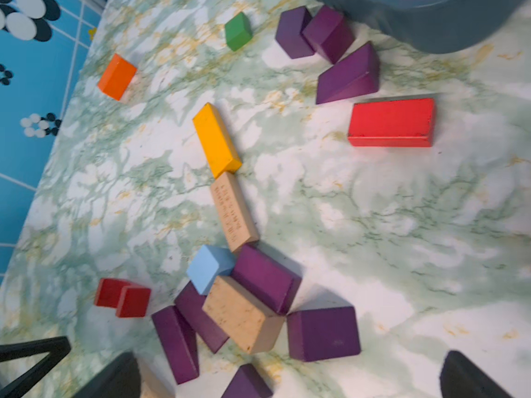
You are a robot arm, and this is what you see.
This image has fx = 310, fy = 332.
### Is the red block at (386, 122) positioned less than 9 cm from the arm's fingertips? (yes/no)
No

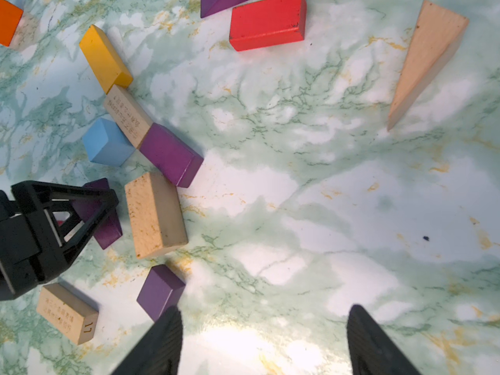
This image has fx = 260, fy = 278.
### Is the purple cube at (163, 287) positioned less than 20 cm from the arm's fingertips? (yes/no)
Yes

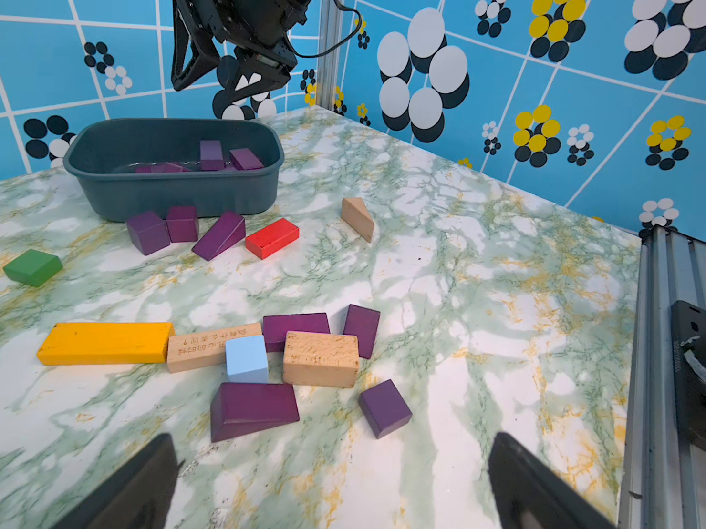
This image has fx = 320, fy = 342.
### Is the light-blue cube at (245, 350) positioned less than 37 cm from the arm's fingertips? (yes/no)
Yes

